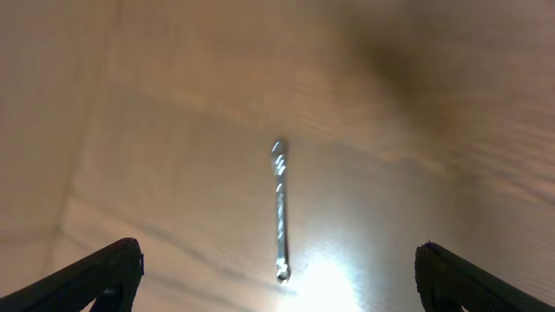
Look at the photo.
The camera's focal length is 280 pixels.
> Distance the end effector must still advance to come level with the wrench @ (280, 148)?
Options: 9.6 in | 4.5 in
9.6 in
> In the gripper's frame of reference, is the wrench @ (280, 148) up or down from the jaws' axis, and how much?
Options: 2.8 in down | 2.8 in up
2.8 in down
